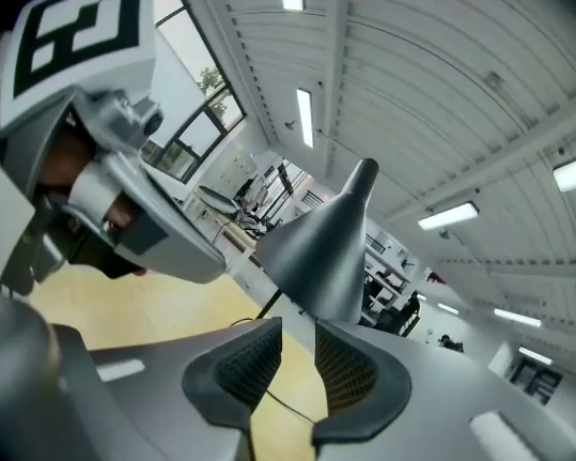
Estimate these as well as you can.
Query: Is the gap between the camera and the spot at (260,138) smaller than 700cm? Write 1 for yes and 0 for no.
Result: 0
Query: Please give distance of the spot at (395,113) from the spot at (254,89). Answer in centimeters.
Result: Around 813.9cm
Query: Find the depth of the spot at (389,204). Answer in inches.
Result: Around 375.3in
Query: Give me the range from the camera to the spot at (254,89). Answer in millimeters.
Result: Around 8012mm
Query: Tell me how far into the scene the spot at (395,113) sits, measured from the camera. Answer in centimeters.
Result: Around 443.0cm
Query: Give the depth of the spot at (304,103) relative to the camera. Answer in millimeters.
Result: Around 5809mm
